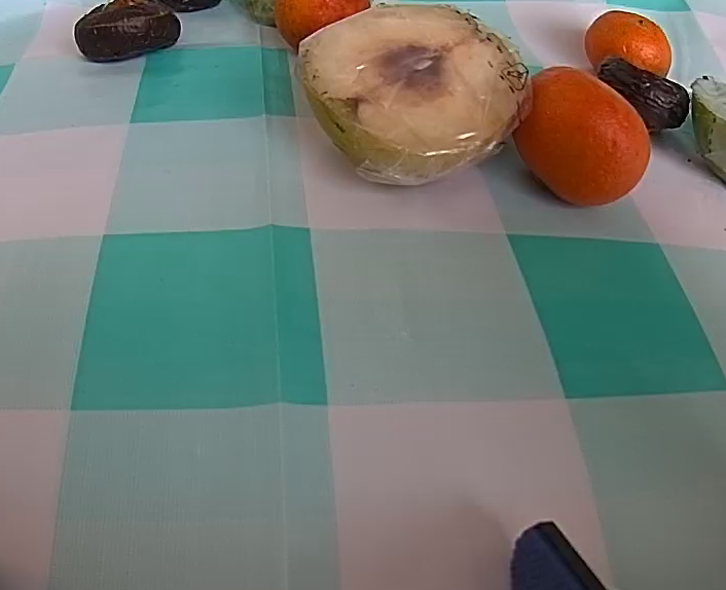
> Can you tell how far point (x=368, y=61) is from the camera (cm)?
Around 18.0 centimeters.
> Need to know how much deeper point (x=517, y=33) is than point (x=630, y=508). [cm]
Around 16.0 centimeters.
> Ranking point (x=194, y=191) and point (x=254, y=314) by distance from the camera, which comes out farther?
Point (x=194, y=191).
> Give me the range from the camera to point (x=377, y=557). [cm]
Around 11.6 centimeters.
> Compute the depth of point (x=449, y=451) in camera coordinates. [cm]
Around 13.4 centimeters.
